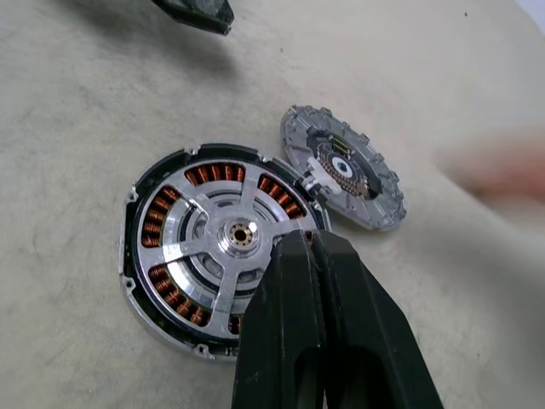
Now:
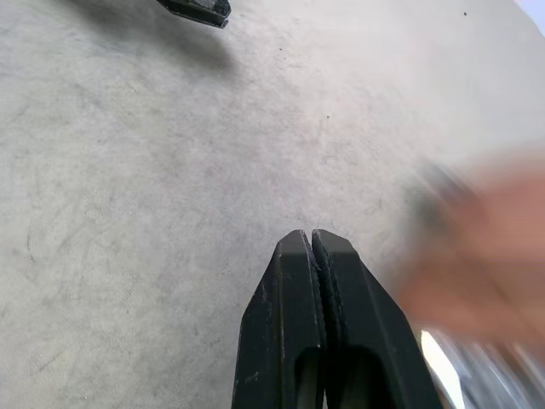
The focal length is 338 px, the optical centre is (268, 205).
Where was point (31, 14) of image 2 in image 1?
[37, 18]
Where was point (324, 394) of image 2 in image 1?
on the gripper
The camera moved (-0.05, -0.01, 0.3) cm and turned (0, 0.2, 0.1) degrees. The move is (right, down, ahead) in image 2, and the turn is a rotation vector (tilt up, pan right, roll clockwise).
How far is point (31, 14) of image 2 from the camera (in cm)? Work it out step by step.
Same point in image 1: (37, 18)
Lens distortion: small
Corrected for the turn = (37, 18) rotated by (0, -0.2, -0.1) degrees = (35, 18)
Disparity in x = 35 − 31 = 4 px, too small to triangulate
Depth by eye ≈ 16.3 cm
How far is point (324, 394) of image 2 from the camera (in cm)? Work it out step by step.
Same point in image 1: it moves with the camera, so can't triangulate
Depth by eye ≈ 6.5 cm
